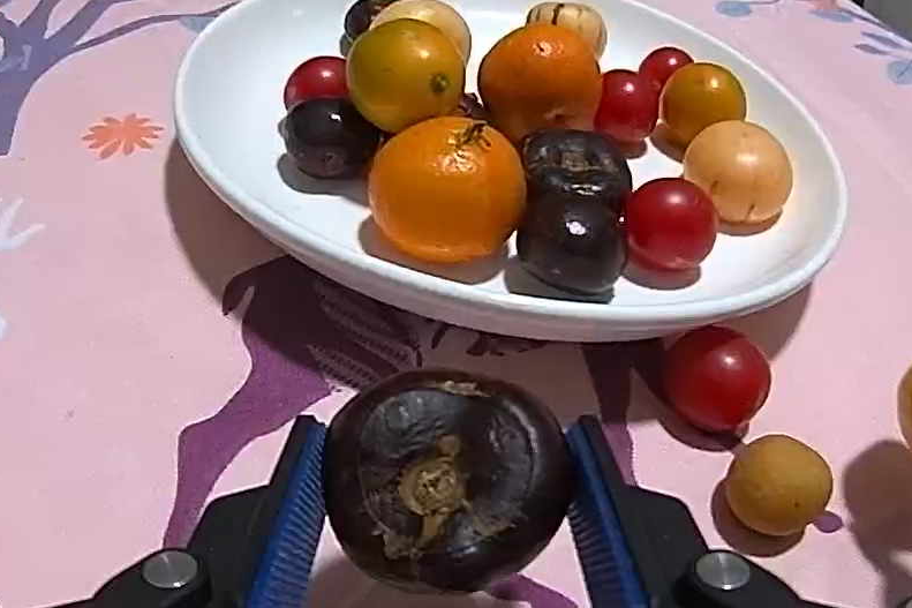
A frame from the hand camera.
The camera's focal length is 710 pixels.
How far is it from the white plate @ (226, 97) over to the dark purple-brown fruit @ (444, 467)?
Roughly 19.1 centimeters in a straight line.
For a two-finger grasp, how wide is the dark purple-brown fruit @ (444, 467)?
That'd be about 3.8 centimeters.
The dark purple-brown fruit @ (444, 467) — depth?
I'd estimate 10.5 centimeters.
